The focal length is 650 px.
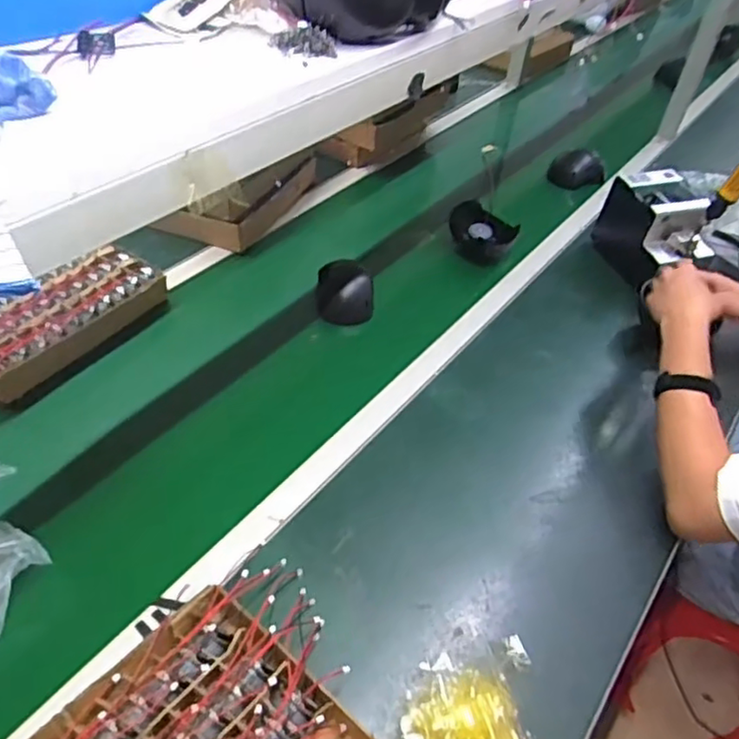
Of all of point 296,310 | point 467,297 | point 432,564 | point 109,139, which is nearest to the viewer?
point 109,139

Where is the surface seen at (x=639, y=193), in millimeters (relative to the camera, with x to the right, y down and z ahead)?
(494, -321, 1184)

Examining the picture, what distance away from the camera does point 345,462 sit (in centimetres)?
85.5

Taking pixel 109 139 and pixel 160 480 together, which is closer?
pixel 109 139

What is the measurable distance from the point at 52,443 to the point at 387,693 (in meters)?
0.607

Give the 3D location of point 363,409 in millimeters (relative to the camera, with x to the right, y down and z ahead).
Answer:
(-8, 58, 932)

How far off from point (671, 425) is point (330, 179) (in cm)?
86.8

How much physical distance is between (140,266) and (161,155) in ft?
2.158

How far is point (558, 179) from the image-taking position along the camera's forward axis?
1.484 m

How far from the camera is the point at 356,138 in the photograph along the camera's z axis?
136.6cm

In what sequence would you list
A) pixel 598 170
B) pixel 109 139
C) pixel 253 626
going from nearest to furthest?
pixel 109 139 < pixel 253 626 < pixel 598 170

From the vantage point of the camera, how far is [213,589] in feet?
2.206

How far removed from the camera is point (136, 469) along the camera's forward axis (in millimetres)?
871

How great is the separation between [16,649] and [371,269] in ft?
2.872

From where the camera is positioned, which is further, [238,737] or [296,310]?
[296,310]

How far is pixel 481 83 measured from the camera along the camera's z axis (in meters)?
1.796

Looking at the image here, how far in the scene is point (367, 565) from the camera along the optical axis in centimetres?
77.1

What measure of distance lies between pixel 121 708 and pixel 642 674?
110.2cm

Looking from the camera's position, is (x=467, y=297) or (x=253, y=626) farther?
(x=467, y=297)

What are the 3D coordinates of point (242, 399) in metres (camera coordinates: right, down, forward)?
(-0.180, 0.042, 0.916)

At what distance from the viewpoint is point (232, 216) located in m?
1.120

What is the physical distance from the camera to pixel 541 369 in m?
1.022

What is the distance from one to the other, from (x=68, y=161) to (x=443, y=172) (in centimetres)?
139.1
